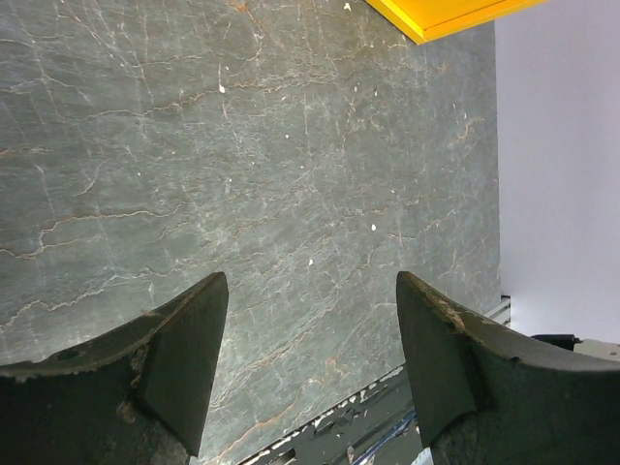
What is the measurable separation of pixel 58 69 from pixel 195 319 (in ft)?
0.45

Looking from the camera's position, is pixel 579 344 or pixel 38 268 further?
pixel 579 344

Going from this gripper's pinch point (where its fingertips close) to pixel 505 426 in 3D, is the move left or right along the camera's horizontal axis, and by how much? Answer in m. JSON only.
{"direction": "right", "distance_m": 0.034}

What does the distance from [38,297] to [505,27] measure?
0.88 m

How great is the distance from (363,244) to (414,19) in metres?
0.26

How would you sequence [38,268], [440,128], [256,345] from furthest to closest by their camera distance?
[440,128] > [256,345] > [38,268]

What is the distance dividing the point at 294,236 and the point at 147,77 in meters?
0.14

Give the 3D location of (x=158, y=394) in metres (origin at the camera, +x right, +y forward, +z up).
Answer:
(-0.035, 0.084, -0.037)

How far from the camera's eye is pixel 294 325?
0.918 feet

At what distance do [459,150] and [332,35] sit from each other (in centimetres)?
31.3

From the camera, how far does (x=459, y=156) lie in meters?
0.56

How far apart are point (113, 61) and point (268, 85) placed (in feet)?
0.35

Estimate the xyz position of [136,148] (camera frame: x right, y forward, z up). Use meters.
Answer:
(-0.092, 0.192, 0.043)

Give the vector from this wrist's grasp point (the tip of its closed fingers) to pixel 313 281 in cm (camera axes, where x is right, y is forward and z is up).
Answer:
(0.0, 14.8, -2.0)

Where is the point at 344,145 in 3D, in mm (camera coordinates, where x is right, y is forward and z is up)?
(25, 332, 76)

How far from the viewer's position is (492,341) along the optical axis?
8.0cm

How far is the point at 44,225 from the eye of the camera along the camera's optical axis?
16.1cm

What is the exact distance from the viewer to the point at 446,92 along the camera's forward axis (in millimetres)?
520

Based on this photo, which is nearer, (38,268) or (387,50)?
(38,268)

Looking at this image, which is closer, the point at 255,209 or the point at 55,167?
the point at 55,167

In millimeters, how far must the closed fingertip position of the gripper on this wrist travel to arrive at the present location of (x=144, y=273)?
97

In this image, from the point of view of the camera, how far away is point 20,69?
0.511ft

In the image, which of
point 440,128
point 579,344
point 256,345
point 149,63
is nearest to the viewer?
point 149,63

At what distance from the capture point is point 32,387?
48 millimetres

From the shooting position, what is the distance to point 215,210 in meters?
0.23

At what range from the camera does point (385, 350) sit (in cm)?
38.2

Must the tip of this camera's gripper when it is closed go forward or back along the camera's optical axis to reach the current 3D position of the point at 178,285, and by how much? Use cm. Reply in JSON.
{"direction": "forward", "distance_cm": 6.0}
